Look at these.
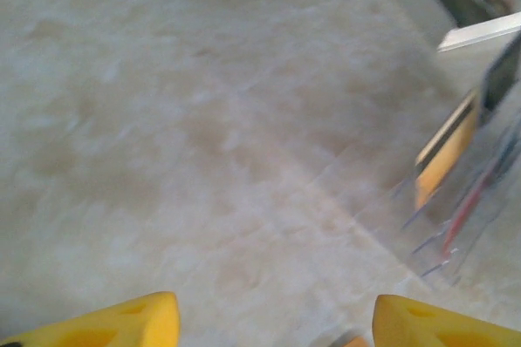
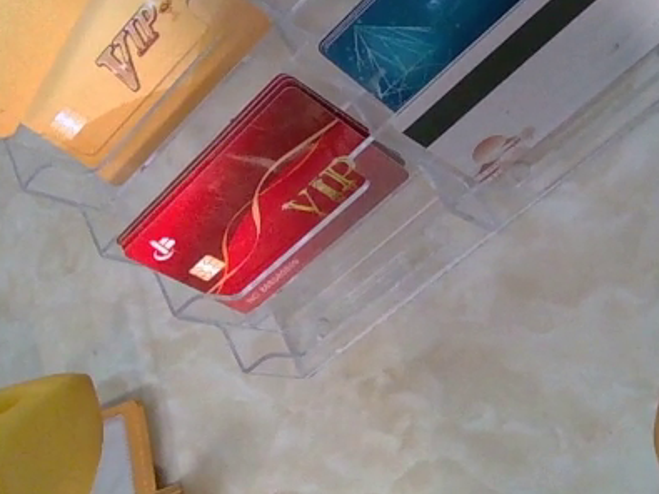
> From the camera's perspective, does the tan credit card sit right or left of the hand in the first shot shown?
right
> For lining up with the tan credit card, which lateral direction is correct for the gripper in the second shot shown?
left
